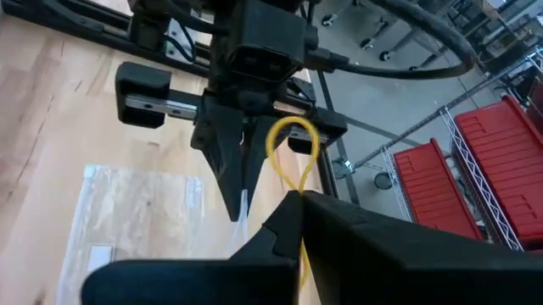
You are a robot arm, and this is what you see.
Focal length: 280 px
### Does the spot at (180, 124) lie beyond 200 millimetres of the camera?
yes

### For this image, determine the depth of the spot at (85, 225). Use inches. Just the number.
12.4

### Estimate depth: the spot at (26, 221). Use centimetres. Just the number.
29.0

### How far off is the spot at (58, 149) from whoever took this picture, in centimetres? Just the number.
34.1

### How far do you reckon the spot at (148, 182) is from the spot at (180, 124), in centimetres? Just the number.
11.8

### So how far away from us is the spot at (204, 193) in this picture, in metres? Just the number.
0.414

